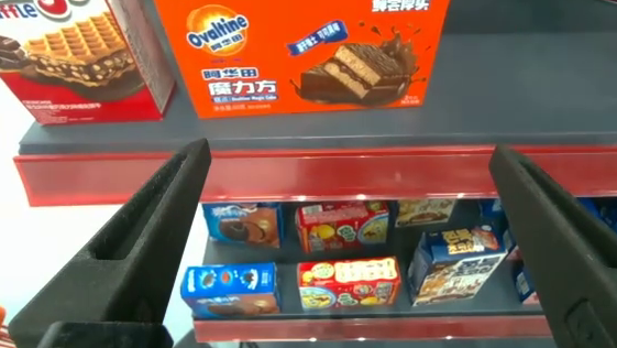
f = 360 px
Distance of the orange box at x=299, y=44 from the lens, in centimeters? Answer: 21.5 centimeters
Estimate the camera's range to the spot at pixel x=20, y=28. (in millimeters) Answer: 194 millimeters
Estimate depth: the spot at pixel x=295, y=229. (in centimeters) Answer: 58.8 centimeters
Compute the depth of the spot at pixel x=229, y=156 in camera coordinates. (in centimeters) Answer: 23.2 centimeters
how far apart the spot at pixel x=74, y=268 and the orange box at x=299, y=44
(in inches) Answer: 6.9 inches
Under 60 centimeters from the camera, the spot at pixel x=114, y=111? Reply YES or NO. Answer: YES
